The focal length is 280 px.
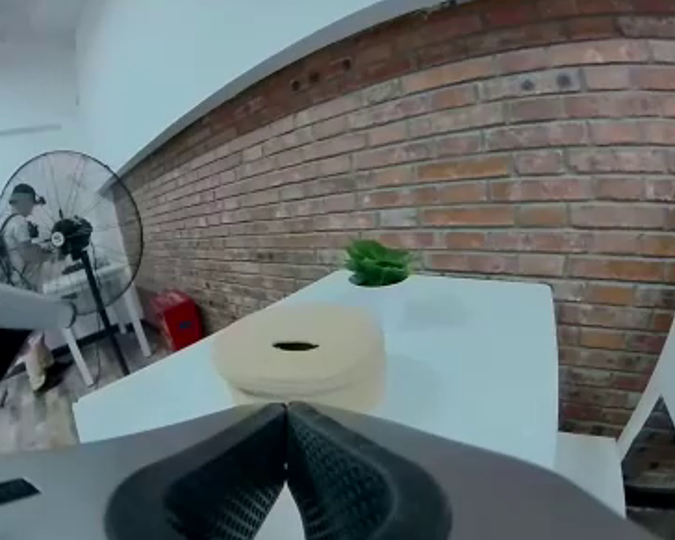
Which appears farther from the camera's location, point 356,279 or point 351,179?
point 351,179

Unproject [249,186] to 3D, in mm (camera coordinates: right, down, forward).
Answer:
(-354, -346, 1083)

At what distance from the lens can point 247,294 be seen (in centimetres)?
129.4

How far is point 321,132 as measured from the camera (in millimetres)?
843

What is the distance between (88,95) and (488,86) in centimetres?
304.8

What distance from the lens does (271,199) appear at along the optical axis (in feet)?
3.408

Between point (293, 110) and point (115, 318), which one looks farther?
point (115, 318)

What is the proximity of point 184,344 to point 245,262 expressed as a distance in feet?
2.592

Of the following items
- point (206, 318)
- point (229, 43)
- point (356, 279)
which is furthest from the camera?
point (206, 318)

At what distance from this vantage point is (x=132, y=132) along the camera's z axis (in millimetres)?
1297

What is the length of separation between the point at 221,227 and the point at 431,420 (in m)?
1.232

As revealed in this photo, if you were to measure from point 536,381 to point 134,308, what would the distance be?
7.898 ft

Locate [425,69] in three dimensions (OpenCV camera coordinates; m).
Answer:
(0.241, -0.505, 0.631)

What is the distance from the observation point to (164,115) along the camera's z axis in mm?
1075

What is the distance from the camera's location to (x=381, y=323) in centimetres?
50.9

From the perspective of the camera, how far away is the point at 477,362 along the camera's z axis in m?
0.396

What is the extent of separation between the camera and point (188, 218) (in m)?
1.425

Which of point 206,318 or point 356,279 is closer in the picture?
point 356,279

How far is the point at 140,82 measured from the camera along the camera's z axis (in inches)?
44.28

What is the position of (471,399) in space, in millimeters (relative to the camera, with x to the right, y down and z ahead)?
(172, 160, 327)

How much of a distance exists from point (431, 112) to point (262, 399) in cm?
73.7

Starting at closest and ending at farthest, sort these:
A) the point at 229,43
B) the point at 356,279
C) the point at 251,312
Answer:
the point at 356,279 → the point at 229,43 → the point at 251,312

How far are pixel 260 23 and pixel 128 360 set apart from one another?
7.909 feet
